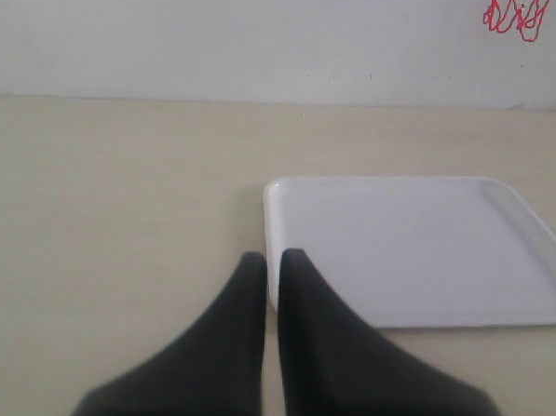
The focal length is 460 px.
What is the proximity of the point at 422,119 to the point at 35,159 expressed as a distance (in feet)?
1.624

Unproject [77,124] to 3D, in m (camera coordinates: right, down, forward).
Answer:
(-0.259, -0.109, 0.589)

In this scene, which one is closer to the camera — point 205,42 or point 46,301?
point 46,301

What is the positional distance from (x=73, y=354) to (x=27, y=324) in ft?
0.154

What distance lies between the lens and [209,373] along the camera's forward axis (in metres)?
0.064

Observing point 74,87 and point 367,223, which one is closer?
point 367,223

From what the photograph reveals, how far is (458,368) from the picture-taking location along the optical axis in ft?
1.053

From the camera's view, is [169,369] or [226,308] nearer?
[169,369]

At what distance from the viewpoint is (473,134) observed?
1.984ft

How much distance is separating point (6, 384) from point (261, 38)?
47.6 centimetres

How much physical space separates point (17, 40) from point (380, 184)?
0.505m

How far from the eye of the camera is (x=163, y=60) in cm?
61.6

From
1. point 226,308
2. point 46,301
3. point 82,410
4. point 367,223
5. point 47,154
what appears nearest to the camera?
point 82,410

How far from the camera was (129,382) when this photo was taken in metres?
0.062

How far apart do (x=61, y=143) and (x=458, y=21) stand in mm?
522

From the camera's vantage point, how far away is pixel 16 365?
0.307 metres

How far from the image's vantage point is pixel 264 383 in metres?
0.308

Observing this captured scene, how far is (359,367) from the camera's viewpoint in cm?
6.6

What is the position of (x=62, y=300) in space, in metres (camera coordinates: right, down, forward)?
(-0.163, 0.069, 0.353)

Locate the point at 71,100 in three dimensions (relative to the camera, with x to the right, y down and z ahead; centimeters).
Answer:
(-29.4, -15.3, 64.7)

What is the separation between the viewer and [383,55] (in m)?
0.616

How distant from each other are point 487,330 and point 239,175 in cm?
28.2

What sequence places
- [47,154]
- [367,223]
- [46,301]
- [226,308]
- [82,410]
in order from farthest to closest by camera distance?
1. [47,154]
2. [367,223]
3. [46,301]
4. [226,308]
5. [82,410]
